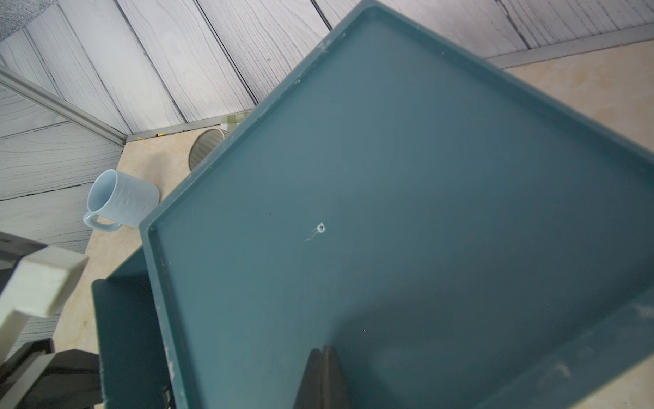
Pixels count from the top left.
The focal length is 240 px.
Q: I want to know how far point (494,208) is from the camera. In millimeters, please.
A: 88mm.
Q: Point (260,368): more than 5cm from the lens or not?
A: Yes.
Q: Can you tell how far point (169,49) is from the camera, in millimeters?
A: 448mm.
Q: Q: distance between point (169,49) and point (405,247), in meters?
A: 0.555m.
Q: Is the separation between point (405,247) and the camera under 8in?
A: Yes.
